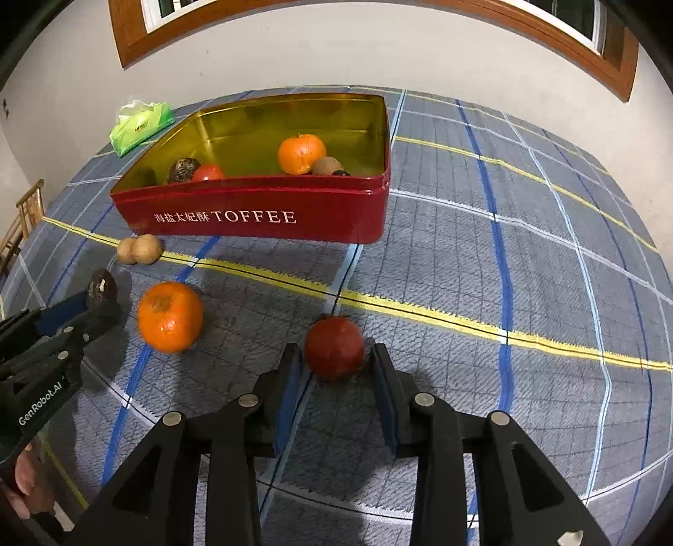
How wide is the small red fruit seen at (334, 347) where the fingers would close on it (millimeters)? About 28 mm, judging by the image.
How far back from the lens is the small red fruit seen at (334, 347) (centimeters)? Around 10.9 cm.
